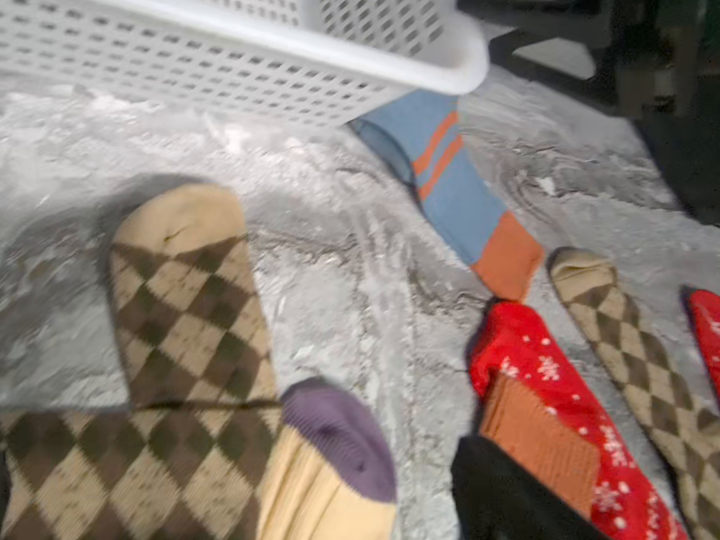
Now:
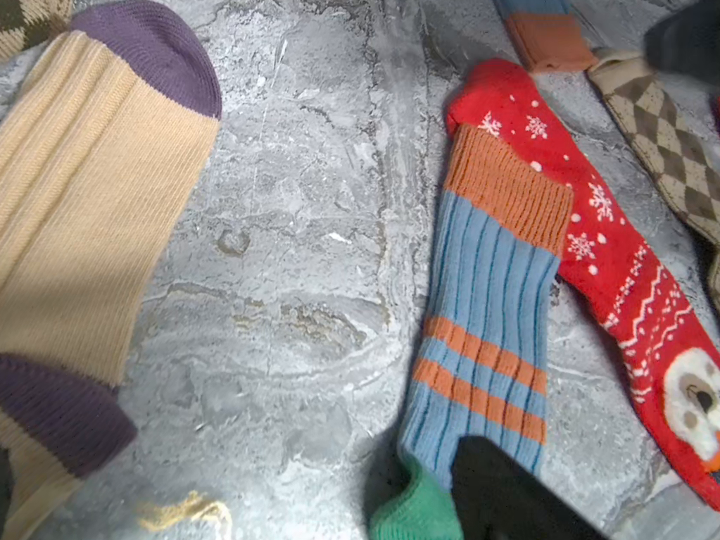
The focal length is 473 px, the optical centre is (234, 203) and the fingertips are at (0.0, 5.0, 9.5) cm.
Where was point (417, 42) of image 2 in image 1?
[403, 279]
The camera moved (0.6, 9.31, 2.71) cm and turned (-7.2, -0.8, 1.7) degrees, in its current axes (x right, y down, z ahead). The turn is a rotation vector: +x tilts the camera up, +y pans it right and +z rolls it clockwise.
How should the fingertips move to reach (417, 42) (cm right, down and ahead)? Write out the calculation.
Same point in image 1: (403, 279)
Lens distortion: small, but non-square pixels can throw off triangulation
Depth ≈ 28.0 cm
Right of the camera ≈ 10.9 cm
Down from the camera ≈ -8.9 cm
From the fingertips = (right, down, depth) − fingertips = (10.9, -8.9, 28.0) − (0.0, 5.0, 9.5) = (10.9, -13.9, 18.5) cm
Between the fingers? no
